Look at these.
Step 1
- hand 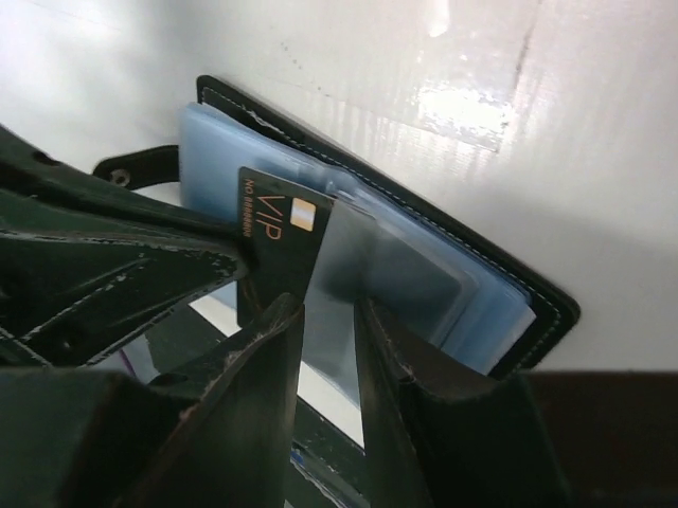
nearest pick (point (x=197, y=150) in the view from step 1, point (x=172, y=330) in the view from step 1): point (x=197, y=150) in the view from step 1
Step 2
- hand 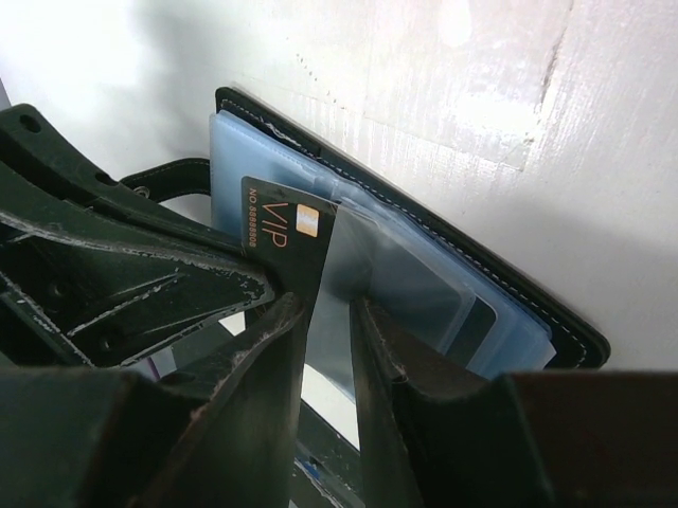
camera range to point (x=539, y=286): 4.2 inches
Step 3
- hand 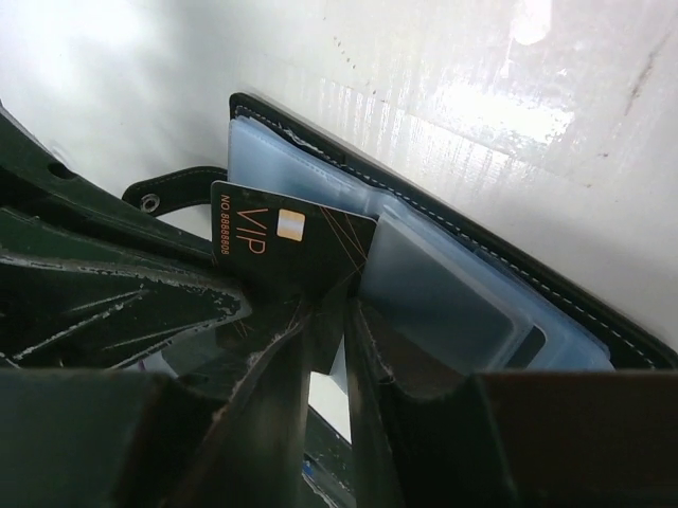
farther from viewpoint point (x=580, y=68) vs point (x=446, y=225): point (x=446, y=225)
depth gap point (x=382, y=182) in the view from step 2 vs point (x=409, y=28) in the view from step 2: 1.0 inches
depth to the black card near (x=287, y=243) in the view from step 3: 5.6 inches
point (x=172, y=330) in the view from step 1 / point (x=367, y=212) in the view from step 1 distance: 9.9 inches
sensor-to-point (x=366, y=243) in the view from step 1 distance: 5.4 inches
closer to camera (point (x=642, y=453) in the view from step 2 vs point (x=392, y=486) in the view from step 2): point (x=642, y=453) in the view from step 2
